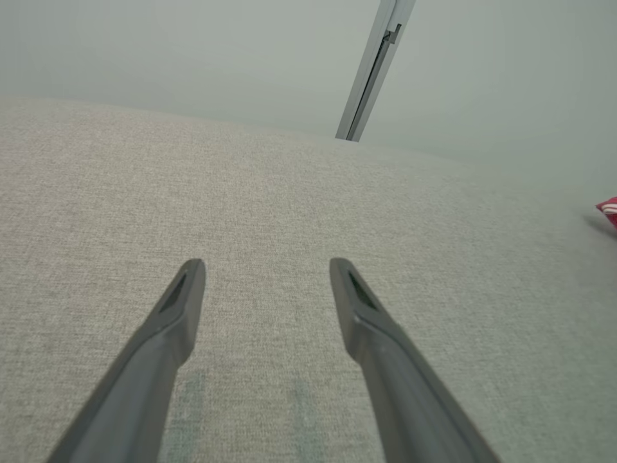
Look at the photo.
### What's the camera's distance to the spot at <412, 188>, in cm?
Approximately 30.7 cm

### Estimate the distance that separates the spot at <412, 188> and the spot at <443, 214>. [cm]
Approximately 3.8 cm

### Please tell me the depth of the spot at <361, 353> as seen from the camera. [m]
Approximately 0.083 m

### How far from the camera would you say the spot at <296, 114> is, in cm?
Approximately 59.3 cm

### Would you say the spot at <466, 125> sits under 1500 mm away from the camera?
Yes

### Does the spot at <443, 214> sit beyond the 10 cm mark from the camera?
Yes

